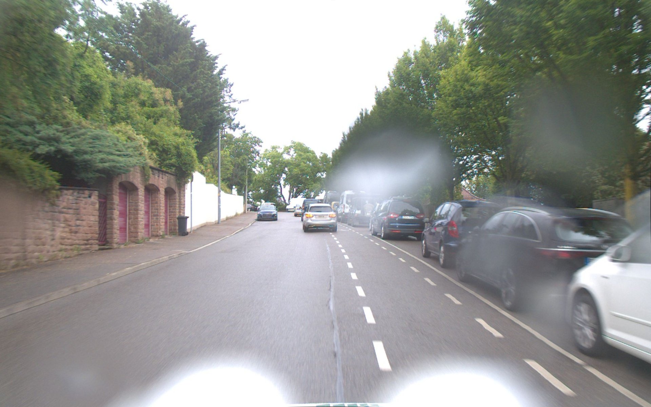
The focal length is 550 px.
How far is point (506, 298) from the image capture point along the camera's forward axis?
329 inches

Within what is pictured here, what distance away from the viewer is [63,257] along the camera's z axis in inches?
583

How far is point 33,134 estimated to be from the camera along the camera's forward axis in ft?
51.8

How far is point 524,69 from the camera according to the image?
486 inches

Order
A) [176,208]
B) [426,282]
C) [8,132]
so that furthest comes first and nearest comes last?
[176,208], [8,132], [426,282]

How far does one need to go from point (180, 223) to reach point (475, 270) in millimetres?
19474

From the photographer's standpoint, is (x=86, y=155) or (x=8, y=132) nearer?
(x=8, y=132)

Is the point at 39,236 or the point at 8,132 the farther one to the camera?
the point at 8,132

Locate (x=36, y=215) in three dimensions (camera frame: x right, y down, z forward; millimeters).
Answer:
(-7320, 359, 13606)

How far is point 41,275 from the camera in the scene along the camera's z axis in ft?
37.1

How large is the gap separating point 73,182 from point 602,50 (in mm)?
16374

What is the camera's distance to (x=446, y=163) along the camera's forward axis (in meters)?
22.4

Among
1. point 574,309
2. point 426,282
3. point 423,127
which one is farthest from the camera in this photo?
point 423,127

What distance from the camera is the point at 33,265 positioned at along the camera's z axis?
519 inches

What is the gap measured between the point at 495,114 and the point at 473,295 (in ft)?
25.4

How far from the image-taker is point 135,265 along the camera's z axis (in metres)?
13.4

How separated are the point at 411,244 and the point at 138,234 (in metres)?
10.6

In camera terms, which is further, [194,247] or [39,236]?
[194,247]

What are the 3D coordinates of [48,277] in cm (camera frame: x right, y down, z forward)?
(-571, 149, 1109)

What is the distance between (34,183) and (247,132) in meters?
65.8

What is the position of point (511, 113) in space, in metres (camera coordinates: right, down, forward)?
(5.07, -2.31, 15.40)

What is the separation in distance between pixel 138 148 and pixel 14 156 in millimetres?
8915

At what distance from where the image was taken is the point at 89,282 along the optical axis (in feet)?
34.2
